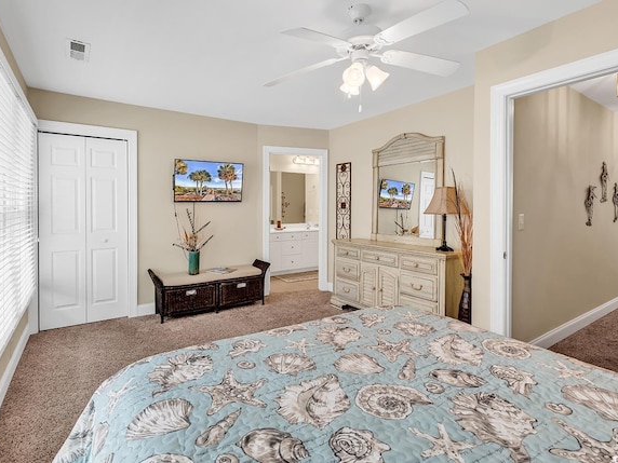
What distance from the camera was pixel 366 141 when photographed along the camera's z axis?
4.69 metres

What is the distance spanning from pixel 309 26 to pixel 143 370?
7.25 feet

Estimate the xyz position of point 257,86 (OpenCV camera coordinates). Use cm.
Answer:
(-50, -140, 341)

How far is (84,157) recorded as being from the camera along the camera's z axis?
3.68 meters

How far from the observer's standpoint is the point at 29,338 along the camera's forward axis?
3.30m

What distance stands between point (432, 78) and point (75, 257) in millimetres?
3976

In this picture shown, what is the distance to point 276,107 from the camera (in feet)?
13.4

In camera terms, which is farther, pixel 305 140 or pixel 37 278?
pixel 305 140

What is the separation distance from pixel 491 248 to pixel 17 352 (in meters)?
3.82

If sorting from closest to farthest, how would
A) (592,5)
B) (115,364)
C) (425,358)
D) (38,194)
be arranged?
(425,358), (592,5), (115,364), (38,194)

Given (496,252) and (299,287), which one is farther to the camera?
(299,287)

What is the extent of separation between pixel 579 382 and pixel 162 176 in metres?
4.12

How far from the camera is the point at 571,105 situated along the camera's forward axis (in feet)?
11.1

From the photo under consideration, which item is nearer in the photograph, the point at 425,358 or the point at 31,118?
the point at 425,358

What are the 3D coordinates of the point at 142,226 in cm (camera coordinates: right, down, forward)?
(-194, -6, 405)

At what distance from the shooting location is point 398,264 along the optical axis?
12.0ft

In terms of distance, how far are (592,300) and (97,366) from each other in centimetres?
485

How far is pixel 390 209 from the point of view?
438 cm

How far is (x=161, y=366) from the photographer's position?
132cm

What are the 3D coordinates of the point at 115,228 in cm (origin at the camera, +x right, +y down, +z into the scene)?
(-218, -4, 389)

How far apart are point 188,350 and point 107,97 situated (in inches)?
132

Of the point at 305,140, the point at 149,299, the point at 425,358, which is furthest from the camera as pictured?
the point at 305,140

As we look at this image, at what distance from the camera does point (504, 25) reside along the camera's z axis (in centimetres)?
233
